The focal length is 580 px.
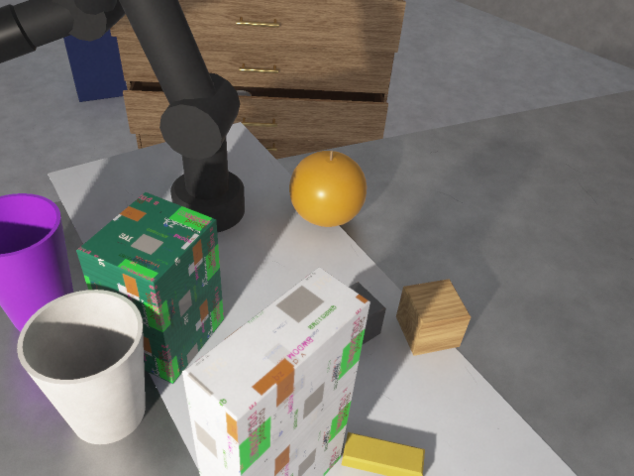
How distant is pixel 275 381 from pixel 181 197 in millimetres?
344

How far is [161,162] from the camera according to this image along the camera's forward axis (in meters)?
0.667

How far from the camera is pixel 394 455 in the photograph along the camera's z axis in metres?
0.411

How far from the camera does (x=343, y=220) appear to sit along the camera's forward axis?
57.6 centimetres

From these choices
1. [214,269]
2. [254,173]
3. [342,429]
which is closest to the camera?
[342,429]

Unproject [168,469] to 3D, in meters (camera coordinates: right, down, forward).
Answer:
(-0.104, 0.163, 0.411)

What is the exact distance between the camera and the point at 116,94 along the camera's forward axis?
2.491 m

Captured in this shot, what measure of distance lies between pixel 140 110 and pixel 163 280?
1439mm

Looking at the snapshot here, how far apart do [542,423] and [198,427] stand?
0.293 m

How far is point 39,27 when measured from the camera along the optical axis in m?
0.579

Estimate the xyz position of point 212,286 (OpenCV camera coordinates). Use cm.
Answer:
(-8.3, 3.8, 46.1)

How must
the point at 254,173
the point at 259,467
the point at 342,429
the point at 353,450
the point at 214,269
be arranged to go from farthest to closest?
1. the point at 254,173
2. the point at 214,269
3. the point at 353,450
4. the point at 342,429
5. the point at 259,467

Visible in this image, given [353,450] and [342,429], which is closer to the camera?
[342,429]

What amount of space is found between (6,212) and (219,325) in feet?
0.621

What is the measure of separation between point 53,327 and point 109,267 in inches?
2.28

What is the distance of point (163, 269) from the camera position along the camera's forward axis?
1.270 feet

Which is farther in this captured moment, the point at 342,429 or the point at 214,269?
the point at 214,269

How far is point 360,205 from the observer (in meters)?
0.578

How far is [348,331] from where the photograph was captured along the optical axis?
29.8cm

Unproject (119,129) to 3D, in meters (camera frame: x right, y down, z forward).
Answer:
(-0.786, -0.432, 2.330)

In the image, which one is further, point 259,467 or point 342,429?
point 342,429

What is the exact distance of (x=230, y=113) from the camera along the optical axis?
524mm

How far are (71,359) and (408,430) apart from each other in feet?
0.834
